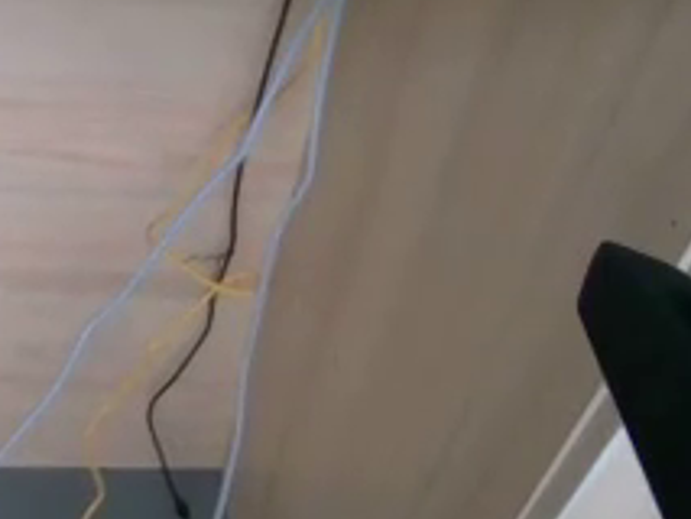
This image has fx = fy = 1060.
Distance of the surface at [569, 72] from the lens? 55.3 cm
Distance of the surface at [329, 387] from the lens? 89.3 cm
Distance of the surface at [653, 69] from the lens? 48.7 cm
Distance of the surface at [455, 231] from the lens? 67.5 cm
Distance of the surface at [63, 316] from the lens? 109.3 cm
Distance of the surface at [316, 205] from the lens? 94.9 cm
